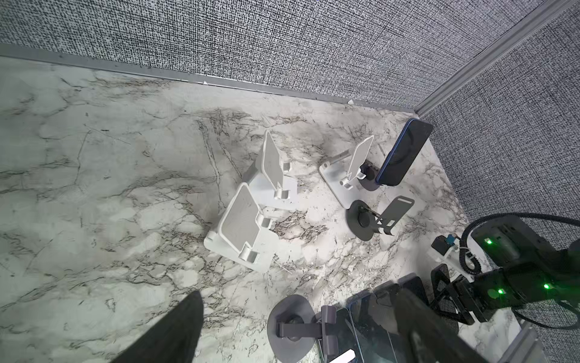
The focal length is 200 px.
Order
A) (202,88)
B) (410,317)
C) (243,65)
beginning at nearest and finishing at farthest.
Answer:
(410,317), (202,88), (243,65)

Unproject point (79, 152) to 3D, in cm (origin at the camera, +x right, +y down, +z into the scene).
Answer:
(-30.8, -4.4, 28.4)

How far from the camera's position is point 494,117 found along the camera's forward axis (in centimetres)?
64.4

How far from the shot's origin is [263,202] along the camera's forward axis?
0.374 meters

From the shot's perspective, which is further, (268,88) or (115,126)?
(268,88)

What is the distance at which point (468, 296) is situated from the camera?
0.375 meters

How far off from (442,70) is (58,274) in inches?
38.59

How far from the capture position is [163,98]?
0.365 meters

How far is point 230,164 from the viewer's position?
1.233 ft

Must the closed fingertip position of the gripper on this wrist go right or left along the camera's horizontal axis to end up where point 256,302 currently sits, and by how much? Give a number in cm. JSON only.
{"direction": "left", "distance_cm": 6.4}

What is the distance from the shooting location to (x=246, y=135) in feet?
1.355

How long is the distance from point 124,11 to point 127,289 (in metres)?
0.393

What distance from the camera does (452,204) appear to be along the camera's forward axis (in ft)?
2.162

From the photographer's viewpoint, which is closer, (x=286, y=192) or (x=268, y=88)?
(x=286, y=192)

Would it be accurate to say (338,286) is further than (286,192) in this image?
Yes

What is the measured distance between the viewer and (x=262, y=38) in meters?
0.421

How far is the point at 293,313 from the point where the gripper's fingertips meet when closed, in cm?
27.5

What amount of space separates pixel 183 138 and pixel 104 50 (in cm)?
19.8

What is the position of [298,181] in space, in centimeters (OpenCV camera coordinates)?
(0.0, -0.9, 42.8)

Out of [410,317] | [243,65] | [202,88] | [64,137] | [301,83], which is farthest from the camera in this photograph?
[301,83]

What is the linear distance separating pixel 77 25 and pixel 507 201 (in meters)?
1.087

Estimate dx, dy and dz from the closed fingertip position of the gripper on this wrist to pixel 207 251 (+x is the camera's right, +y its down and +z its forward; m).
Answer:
(-0.138, 0.042, 0.215)

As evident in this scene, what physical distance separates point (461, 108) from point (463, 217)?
0.359m

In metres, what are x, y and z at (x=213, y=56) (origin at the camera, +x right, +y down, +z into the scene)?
(-0.177, -0.253, 0.422)

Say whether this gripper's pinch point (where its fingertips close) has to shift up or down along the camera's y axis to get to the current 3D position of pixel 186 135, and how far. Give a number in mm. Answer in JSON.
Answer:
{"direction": "up", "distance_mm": 135}

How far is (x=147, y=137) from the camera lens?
1.082 ft

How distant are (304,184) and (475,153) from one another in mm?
653
